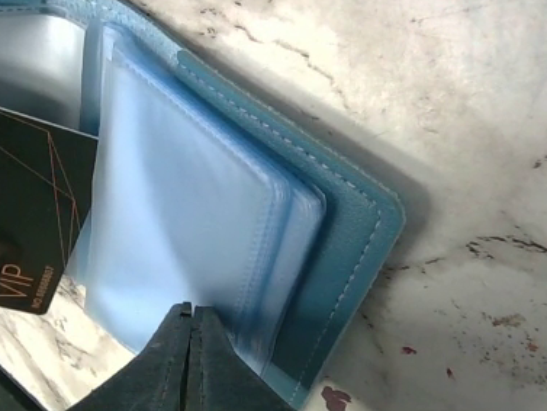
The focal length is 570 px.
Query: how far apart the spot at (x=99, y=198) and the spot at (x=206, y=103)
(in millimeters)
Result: 52 millimeters
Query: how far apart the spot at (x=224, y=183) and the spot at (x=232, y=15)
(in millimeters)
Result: 34 millimeters
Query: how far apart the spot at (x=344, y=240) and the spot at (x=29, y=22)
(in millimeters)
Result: 92 millimeters
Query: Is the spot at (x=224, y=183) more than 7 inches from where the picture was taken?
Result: No
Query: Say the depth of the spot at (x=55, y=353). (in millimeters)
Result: 255 millimeters
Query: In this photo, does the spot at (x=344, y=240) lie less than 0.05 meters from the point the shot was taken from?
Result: No
